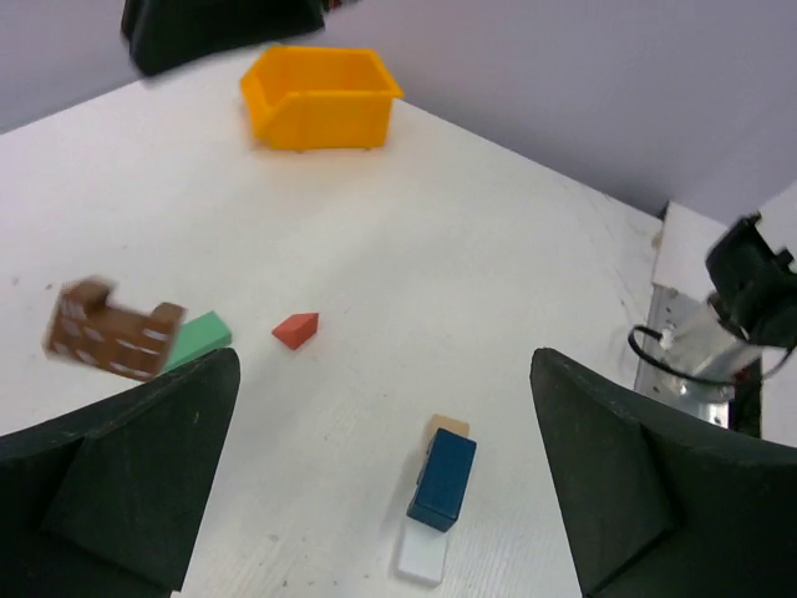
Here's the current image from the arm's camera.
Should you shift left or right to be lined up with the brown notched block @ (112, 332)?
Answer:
left
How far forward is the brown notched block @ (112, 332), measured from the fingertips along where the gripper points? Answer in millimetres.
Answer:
60 millimetres
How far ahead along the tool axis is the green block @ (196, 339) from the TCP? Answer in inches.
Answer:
6.3 inches
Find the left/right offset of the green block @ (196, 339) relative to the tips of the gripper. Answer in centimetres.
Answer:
16.1 centimetres to the left
